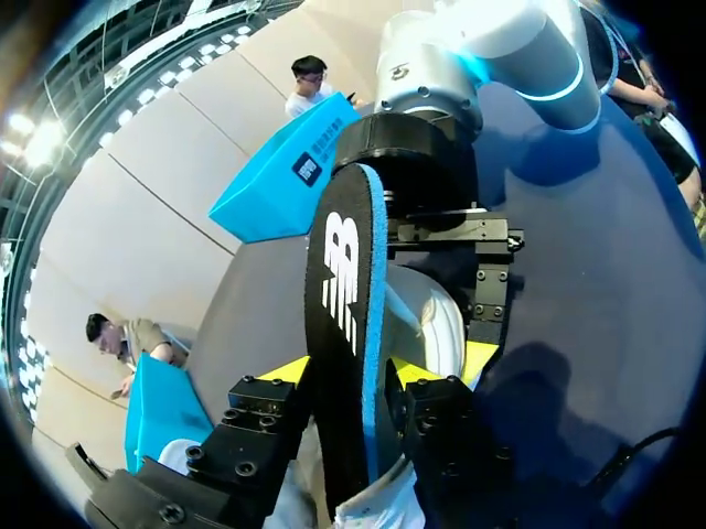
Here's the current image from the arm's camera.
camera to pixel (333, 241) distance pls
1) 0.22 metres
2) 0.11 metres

2

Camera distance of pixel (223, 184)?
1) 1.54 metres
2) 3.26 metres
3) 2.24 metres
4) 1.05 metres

1

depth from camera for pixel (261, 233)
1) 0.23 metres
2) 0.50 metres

2

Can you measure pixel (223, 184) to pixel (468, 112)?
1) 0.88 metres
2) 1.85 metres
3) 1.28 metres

2

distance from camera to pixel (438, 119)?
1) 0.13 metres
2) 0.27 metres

1

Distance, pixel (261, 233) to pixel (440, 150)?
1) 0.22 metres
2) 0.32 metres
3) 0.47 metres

3

